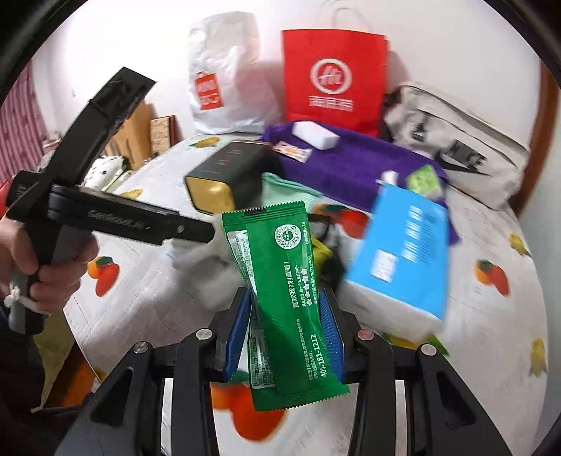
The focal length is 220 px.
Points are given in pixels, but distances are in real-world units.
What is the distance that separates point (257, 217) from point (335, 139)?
1.139 feet

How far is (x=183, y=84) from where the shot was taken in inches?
23.66

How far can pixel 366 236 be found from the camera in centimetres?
18.1

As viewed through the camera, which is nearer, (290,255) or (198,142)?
(290,255)

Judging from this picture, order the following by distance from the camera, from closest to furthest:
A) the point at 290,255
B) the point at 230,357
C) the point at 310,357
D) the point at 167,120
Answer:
the point at 230,357 → the point at 310,357 → the point at 290,255 → the point at 167,120

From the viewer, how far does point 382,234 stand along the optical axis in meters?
0.179

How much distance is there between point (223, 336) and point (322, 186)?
0.873 ft

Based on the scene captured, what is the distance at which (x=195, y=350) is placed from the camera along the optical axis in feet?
0.213

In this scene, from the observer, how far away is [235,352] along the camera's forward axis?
76mm

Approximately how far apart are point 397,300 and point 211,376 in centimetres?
13.1

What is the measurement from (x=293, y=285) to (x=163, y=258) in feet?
0.635

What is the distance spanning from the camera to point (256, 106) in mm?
437

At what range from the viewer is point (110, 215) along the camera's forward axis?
90 millimetres

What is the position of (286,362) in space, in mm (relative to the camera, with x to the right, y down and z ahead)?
(1, 67, 103)

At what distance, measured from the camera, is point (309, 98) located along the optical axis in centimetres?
42.0

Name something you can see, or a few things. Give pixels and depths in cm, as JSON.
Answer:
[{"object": "green snack packet", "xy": [281, 281], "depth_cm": 12.2}, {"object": "fruit-print tablecloth", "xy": [147, 281], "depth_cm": 21.3}]

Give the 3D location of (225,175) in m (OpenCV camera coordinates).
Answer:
(-0.071, -0.075, 0.244)

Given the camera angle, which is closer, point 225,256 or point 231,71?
point 225,256
